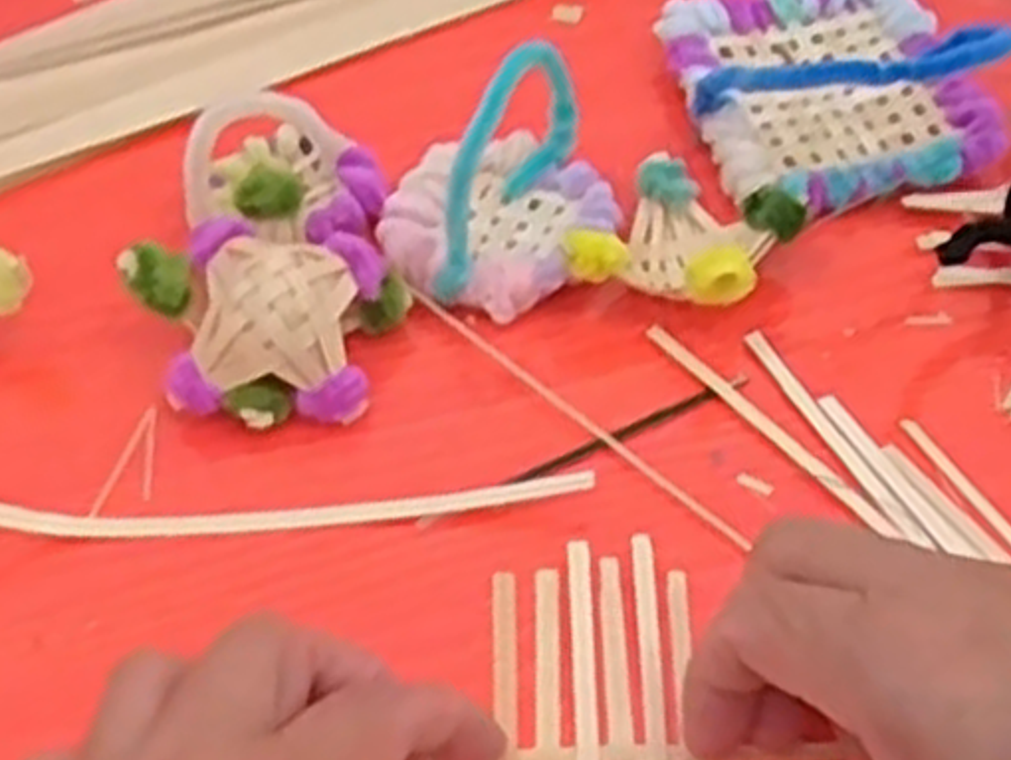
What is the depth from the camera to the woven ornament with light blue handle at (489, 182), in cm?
40.7
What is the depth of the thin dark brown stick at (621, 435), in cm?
38.3
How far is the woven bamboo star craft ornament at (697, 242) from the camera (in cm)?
40.8
